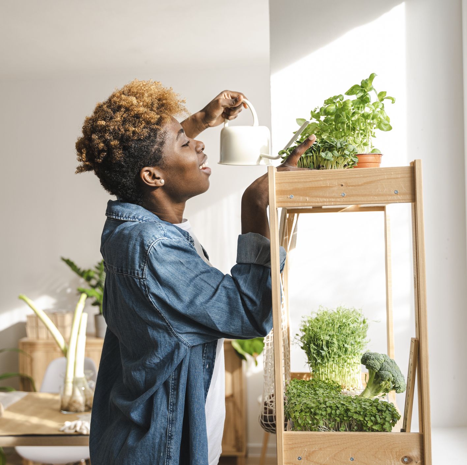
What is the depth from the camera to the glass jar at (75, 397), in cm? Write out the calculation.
Edges: (76, 377), (76, 412)
Real span parallel to the image plane: about 15.8 cm
Span in pixels = 412 - 377 = 35 px
Focal length: about 480 px
Distance from the camera = focal length * real span / span in pixels = 480 * 15.8 / 35 = 216.7 cm
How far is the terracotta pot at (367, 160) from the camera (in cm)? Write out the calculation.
Edges: (356, 155), (382, 154)
Real span parallel to the image plane: about 5.3 cm
Span in pixels = sqrt((382 - 356)^2 + (155 - 154)^2) = 26 px
Distance from the camera = focal length * real span / span in pixels = 480 * 5.3 / 26 = 97.8 cm
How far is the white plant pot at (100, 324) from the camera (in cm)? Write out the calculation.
Edges: (99, 313), (101, 338)
Real span parallel to the image plane: about 18.1 cm
Span in pixels = sqrt((101 - 99)^2 + (338 - 313)^2) = 25 px
Distance from the camera = focal length * real span / span in pixels = 480 * 18.1 / 25 = 347.5 cm
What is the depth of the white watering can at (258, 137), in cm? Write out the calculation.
Edges: (224, 122), (309, 122)
Real span parallel to the image plane: about 17.7 cm
Span in pixels = 309 - 224 = 85 px
Distance from the camera = focal length * real span / span in pixels = 480 * 17.7 / 85 = 100.0 cm
